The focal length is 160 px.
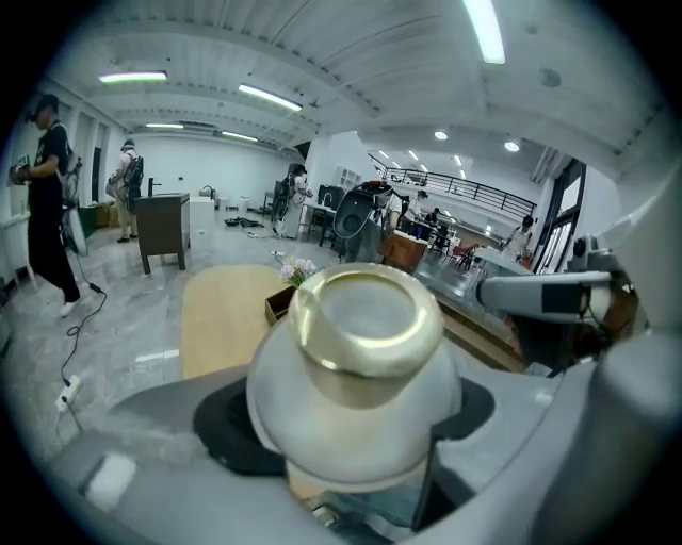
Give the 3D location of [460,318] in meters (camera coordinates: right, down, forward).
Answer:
(1.318, 0.483, 1.565)

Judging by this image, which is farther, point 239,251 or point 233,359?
point 239,251

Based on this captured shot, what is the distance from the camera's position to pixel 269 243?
2.552 meters

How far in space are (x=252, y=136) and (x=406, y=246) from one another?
16.971 ft

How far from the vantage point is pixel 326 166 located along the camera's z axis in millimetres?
3456

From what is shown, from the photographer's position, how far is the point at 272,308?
53.5 centimetres

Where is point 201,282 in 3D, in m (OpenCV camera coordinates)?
(-0.635, 0.028, 0.581)

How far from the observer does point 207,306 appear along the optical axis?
48.2cm

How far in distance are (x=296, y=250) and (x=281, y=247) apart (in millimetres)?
259

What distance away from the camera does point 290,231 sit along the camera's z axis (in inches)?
127.84

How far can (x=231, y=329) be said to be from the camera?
43.9 centimetres

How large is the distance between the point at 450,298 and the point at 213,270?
93.85 inches

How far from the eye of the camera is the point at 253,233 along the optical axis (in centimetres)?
280.5

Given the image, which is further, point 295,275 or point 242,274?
point 242,274

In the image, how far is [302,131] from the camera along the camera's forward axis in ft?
10.505

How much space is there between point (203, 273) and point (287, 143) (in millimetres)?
5249

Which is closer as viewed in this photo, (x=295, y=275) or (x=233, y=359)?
(x=233, y=359)

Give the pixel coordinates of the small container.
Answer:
[357, 362]
